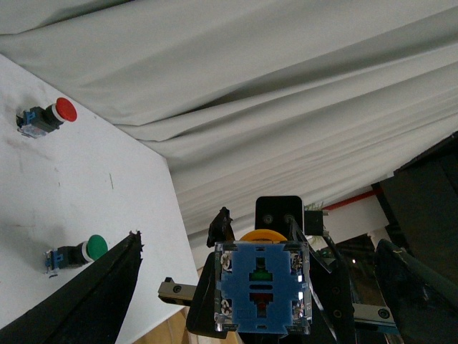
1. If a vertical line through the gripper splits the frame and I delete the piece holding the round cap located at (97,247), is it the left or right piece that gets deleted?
left
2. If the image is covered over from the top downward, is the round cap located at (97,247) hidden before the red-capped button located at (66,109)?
no
